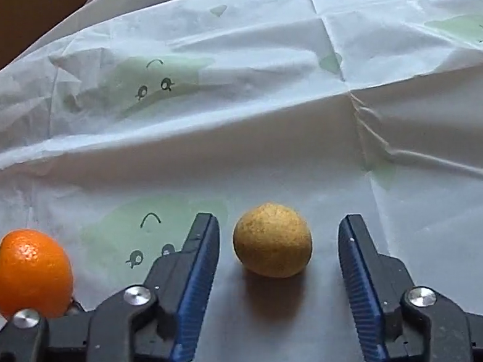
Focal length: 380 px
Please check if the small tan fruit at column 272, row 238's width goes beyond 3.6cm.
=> no
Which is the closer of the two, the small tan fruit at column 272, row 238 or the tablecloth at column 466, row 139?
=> the small tan fruit
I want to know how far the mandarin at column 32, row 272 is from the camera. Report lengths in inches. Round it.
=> 4in
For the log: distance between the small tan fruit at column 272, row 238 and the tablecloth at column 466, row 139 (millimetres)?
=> 86mm
